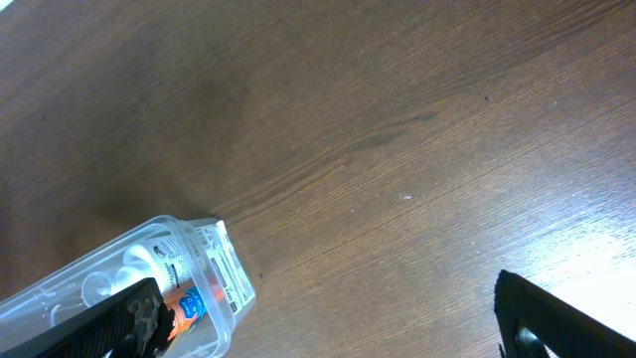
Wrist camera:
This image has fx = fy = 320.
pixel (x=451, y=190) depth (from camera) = 32.4 cm.
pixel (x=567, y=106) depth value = 30.2 cm.
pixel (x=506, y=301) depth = 8.2 cm.
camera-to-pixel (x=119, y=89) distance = 40.0 cm.
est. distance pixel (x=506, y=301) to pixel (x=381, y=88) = 28.5 cm.
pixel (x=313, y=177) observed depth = 35.1 cm.
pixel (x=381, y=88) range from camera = 33.7 cm.
